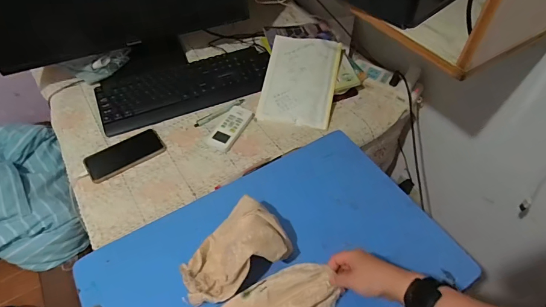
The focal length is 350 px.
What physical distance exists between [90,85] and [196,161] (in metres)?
0.393

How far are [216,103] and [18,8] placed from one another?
487mm

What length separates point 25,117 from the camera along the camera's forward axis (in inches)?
49.10

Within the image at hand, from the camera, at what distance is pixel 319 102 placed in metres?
0.862

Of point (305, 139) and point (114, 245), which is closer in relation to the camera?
point (114, 245)

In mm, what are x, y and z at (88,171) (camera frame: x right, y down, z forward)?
(-396, 38, 760)

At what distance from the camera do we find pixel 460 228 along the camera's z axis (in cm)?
101.8

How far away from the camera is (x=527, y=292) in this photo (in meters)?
0.923

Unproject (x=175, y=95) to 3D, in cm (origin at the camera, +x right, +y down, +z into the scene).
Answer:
(-24.5, -14.6, 89.2)

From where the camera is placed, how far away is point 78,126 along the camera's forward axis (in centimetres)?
85.8

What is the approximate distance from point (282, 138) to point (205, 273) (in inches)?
14.07

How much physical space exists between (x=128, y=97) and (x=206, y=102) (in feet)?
0.626

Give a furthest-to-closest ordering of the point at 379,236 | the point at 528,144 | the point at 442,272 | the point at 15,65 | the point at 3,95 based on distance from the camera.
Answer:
1. the point at 3,95
2. the point at 15,65
3. the point at 528,144
4. the point at 379,236
5. the point at 442,272

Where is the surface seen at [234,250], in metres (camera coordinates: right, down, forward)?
(-0.059, 0.150, 0.549)

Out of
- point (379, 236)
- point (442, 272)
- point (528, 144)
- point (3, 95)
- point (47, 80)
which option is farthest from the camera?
point (3, 95)

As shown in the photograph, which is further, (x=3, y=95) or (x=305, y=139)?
(x=3, y=95)

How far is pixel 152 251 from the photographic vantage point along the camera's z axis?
0.665 m

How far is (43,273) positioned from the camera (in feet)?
3.184

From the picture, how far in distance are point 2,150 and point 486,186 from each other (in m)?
1.356

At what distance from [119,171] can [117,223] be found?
0.406ft

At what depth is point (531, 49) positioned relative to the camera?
0.657 metres

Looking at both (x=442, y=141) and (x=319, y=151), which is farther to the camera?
(x=442, y=141)

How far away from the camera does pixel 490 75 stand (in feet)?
2.434
